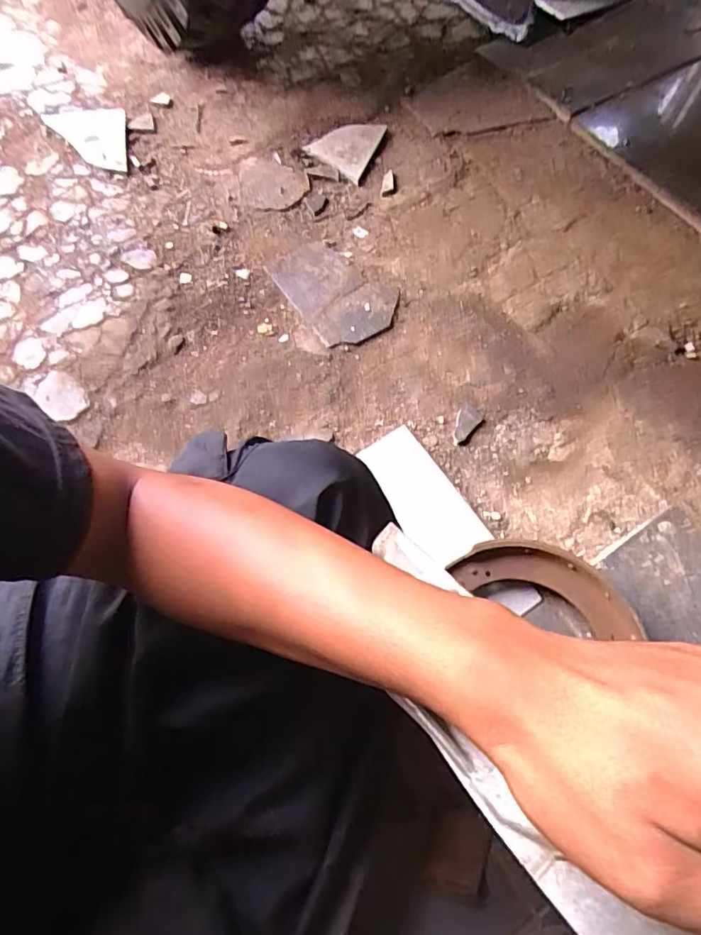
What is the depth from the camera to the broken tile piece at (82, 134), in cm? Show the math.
Opposite edges: (41, 118), (126, 118)
Actual span parallel to the image plane ≈ 14.0 cm
Span in the image = 126 − 41 = 85 px
Focal length ≈ 530 px
Depth = focal length × actual span / span in the image = 530 × 14.0 / 85 = 87.3 cm
